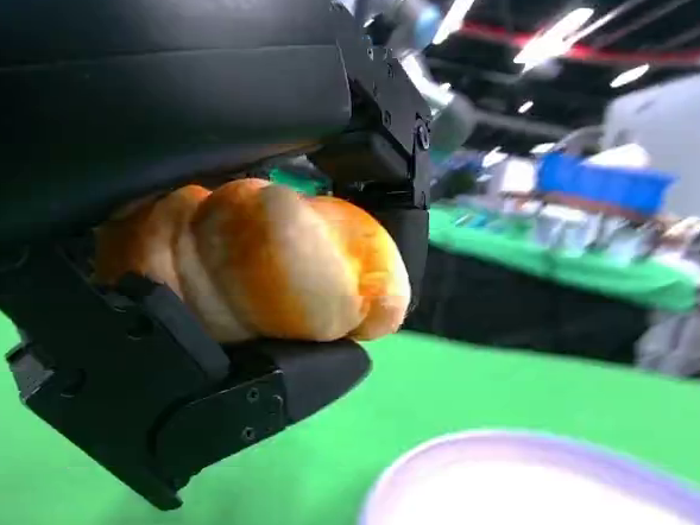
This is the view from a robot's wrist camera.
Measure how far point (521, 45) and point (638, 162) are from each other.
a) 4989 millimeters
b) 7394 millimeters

a)

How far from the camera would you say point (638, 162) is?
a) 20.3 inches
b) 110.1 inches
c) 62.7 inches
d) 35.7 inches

d)

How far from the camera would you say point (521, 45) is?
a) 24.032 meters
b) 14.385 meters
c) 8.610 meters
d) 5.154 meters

d)

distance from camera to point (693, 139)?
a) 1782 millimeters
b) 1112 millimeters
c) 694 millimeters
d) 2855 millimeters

b)

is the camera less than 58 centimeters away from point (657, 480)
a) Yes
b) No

a)

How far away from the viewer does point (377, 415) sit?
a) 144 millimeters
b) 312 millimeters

b)

